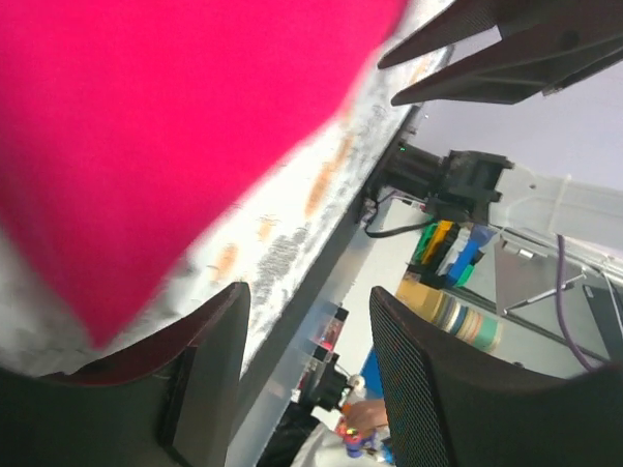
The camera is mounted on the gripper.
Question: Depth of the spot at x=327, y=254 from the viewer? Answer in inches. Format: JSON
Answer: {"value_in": 16.7}

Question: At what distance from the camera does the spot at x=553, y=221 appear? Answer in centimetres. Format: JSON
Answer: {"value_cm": 45.2}

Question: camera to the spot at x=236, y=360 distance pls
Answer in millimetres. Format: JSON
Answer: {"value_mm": 126}

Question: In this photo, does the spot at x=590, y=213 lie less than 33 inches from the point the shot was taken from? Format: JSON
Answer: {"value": true}

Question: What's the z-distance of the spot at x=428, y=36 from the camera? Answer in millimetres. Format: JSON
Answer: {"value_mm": 208}

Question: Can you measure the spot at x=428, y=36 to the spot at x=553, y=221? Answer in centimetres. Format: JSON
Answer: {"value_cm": 33.4}

